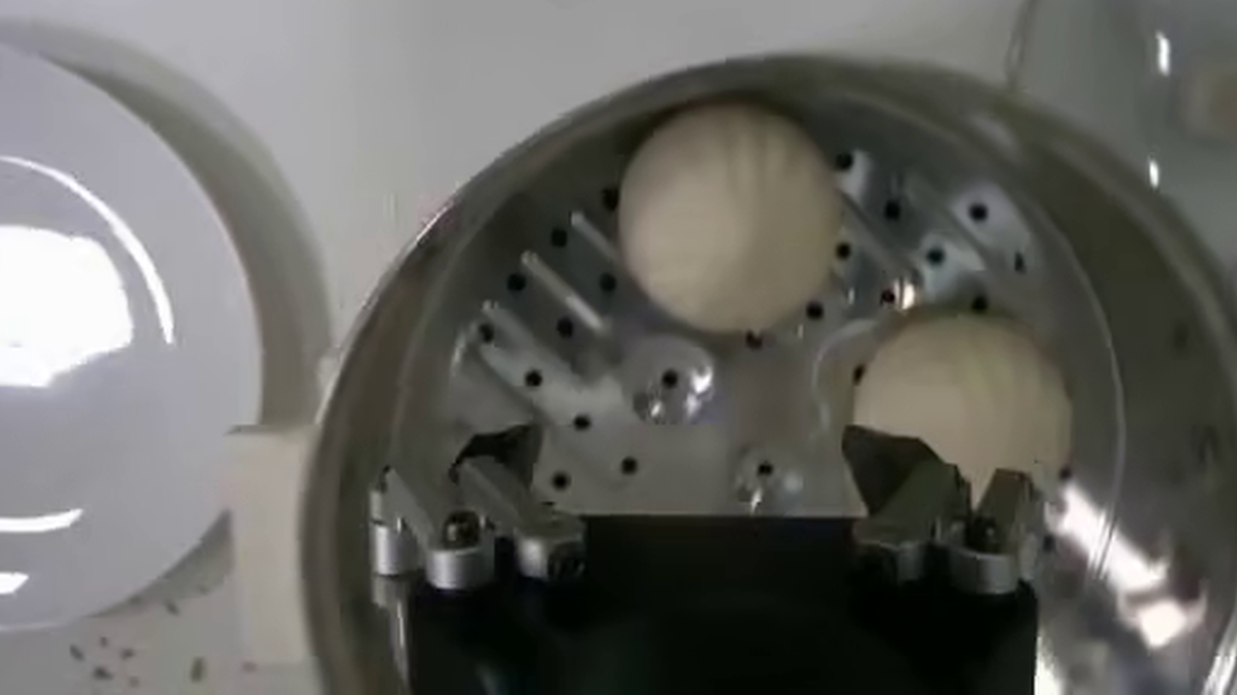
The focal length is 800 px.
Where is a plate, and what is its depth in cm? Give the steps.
Position in the image: (22, 324)
Endpoints: (69, 73), (69, 621)
Span in the image = 621 - 73 = 548 px
Real span ≈ 29.7 cm
Distance = focal length · real span / span in the image = 800 · 29.7 / 548 = 43.4 cm
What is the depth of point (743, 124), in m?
0.256
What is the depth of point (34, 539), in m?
0.446
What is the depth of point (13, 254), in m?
0.425
